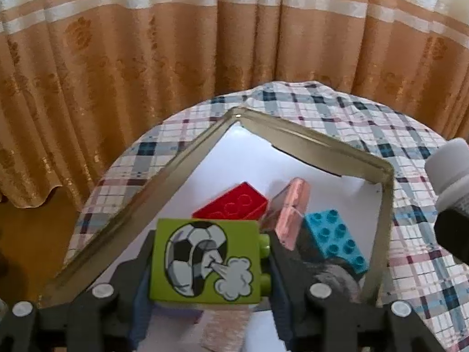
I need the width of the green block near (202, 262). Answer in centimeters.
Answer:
4 centimeters
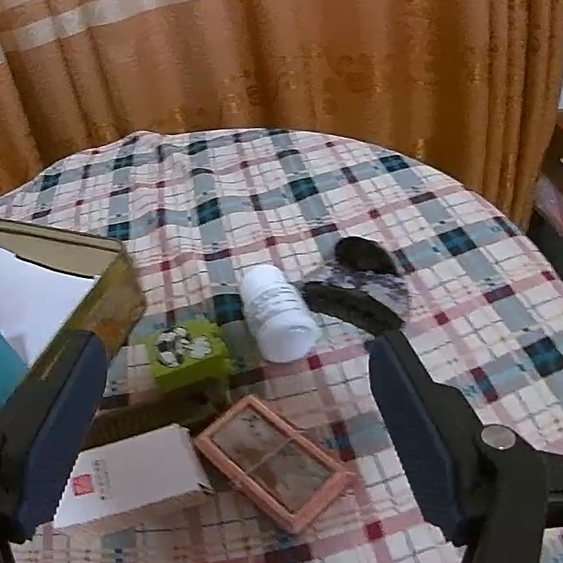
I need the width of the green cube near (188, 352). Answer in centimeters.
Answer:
4 centimeters
